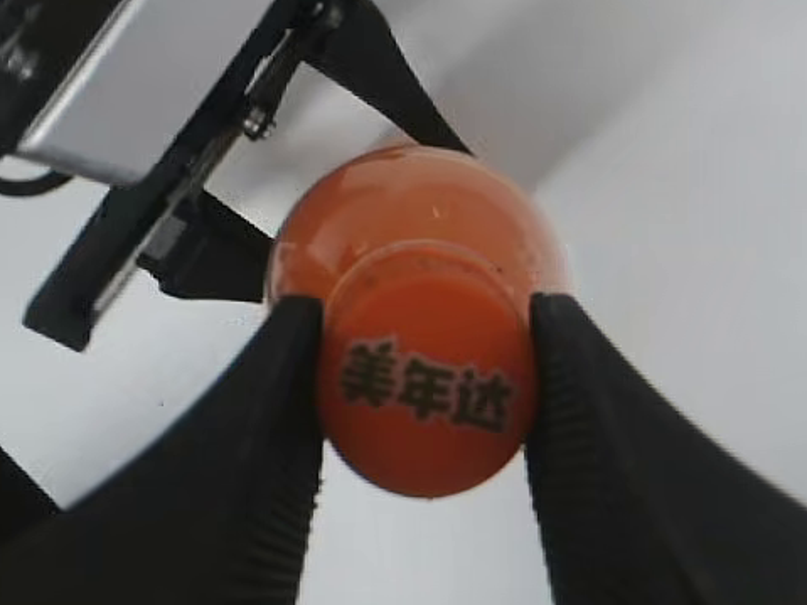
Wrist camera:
The cap at x=425, y=388 closer than 0.9 centimetres to the fingertips?
no
